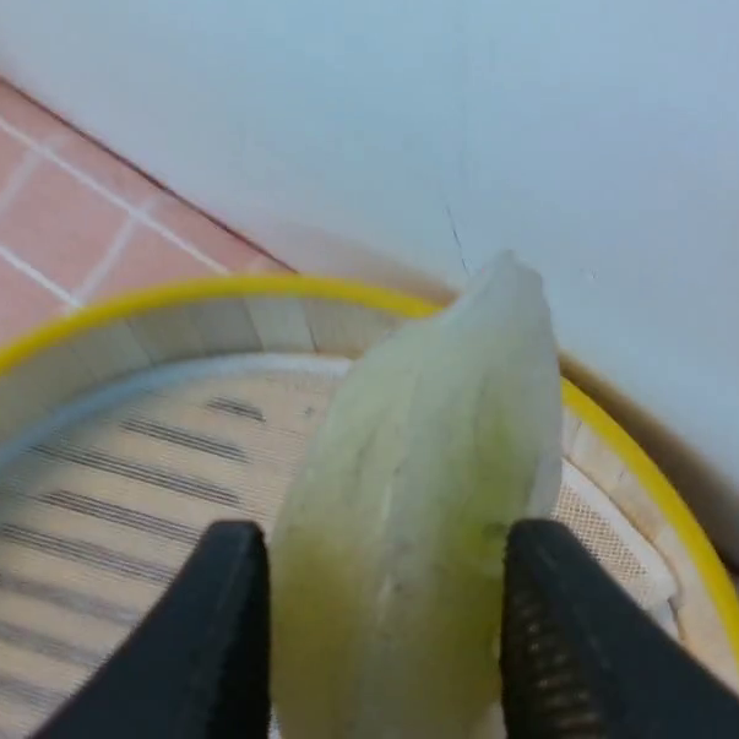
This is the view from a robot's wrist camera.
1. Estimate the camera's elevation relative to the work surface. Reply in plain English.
The camera is at 36.1 centimeters.
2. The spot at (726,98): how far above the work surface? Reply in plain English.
Its height is 18.4 centimeters.
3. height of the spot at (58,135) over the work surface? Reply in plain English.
Its height is 0.0 centimeters.
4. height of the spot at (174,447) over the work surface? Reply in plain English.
Its height is 3.0 centimeters.
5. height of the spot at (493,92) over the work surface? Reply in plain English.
It's 14.9 centimeters up.
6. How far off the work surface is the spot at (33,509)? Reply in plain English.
Its height is 3.1 centimeters.
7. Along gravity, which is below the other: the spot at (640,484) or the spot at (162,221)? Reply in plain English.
It's the spot at (162,221).
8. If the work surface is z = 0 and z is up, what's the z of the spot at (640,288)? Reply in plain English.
Its height is 10.7 centimeters.
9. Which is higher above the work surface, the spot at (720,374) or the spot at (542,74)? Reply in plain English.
The spot at (542,74) is higher.
